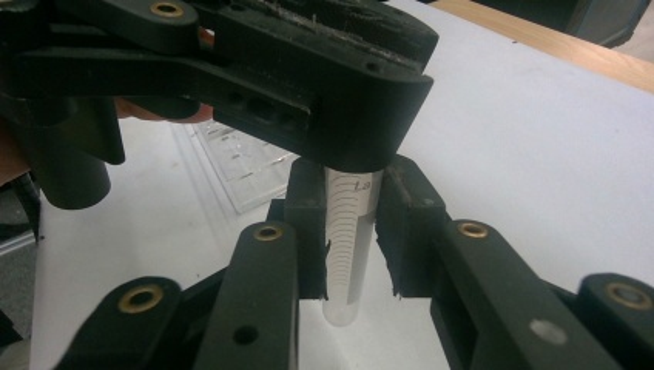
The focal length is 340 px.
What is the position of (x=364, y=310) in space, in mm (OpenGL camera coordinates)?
(21, -69, -185)

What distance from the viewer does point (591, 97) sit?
29.9 cm

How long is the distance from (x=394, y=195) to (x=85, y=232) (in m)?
0.248

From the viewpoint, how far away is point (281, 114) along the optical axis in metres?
0.075

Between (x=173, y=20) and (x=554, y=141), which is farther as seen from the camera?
(x=554, y=141)

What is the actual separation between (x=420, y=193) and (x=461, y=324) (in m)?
0.029

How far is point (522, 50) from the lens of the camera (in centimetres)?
36.8

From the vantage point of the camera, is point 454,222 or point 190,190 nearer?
point 454,222

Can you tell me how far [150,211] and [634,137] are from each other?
0.376 metres

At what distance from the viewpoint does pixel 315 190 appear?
83 mm

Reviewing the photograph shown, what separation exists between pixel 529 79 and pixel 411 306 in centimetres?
27.0

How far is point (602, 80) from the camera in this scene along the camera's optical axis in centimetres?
31.6

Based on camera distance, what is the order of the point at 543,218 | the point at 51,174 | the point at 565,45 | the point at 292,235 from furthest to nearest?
the point at 565,45
the point at 543,218
the point at 51,174
the point at 292,235

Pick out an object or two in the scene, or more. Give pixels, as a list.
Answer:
- clear tray [247,165]

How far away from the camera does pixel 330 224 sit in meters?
0.095

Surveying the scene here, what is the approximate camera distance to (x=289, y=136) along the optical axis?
0.077 metres

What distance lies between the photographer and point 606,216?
21.3 centimetres

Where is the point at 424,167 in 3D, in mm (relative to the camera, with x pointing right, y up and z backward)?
(75, 13, -256)
